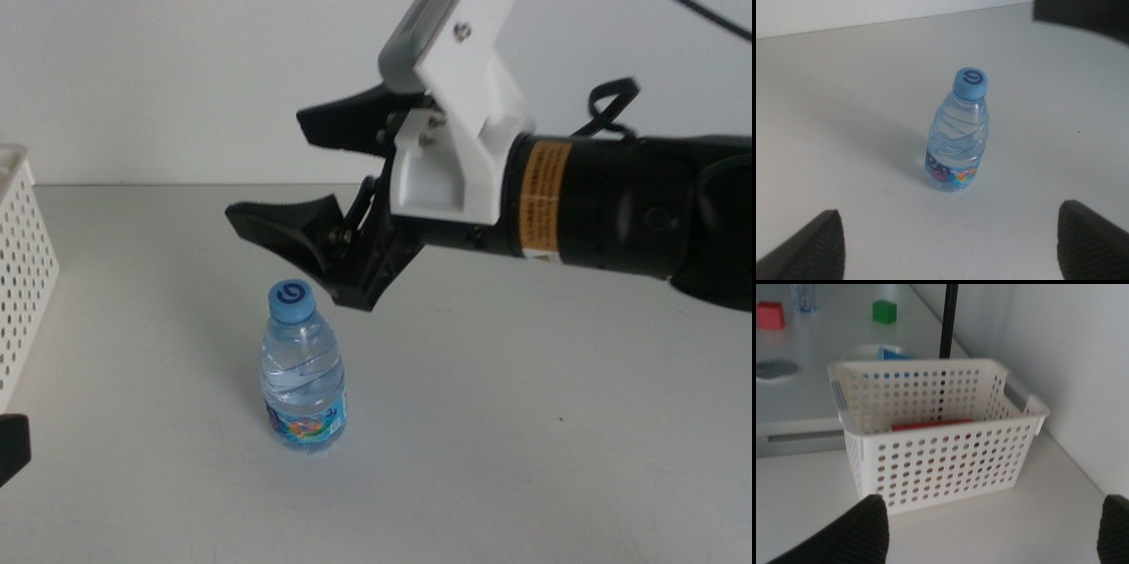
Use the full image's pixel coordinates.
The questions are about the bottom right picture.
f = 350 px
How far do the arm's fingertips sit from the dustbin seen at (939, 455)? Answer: About 326 millimeters straight-line.
